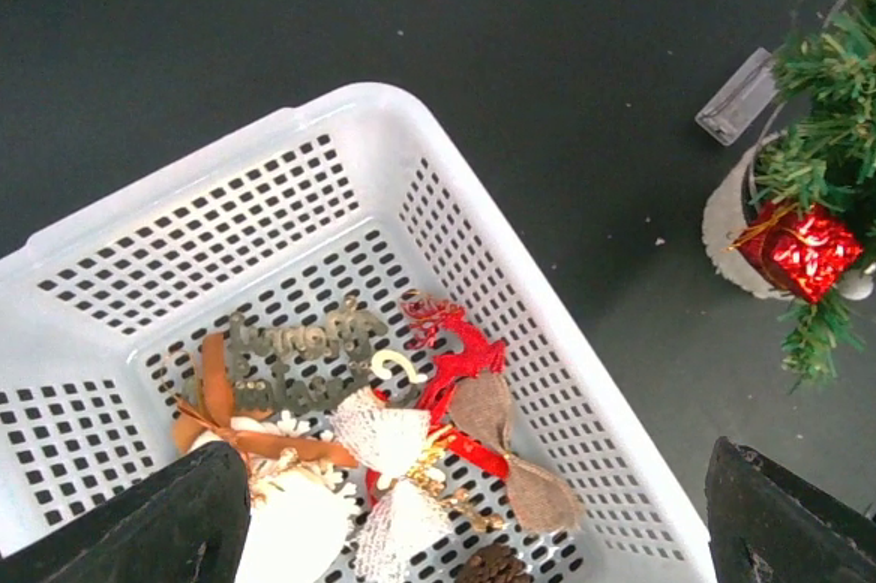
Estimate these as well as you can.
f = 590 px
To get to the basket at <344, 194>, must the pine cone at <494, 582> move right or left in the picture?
left
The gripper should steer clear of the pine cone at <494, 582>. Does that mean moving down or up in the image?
up
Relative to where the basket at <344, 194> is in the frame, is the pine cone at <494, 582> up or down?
down
